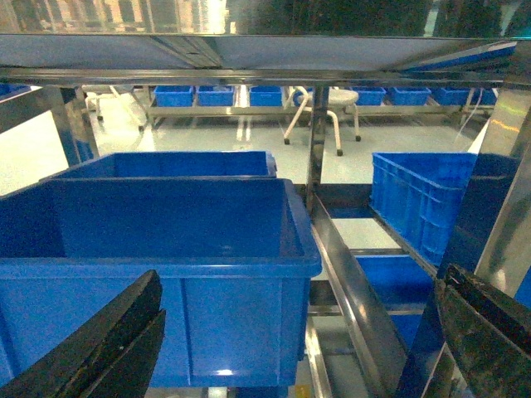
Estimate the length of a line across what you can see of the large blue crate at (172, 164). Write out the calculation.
Actual span ~ 48.6 cm
Edge pixels: (77, 165), (274, 164)
Span in the image = sqrt((274 - 77)**2 + (165 - 164)**2) = 197 px
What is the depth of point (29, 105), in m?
0.794
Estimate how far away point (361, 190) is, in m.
1.048
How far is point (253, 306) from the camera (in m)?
0.343
